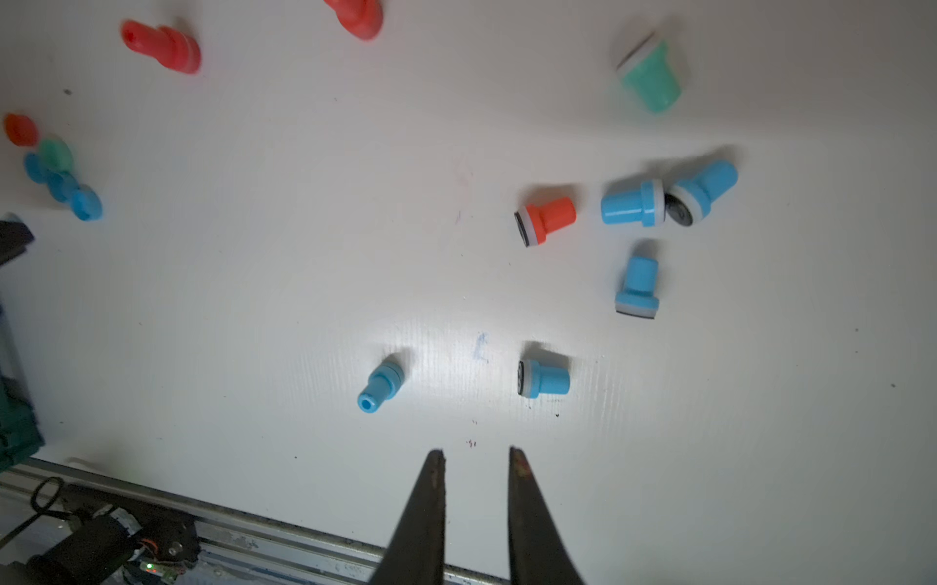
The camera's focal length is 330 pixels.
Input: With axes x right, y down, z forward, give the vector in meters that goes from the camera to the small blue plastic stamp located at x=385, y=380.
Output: (-0.073, 0.071, 0.268)
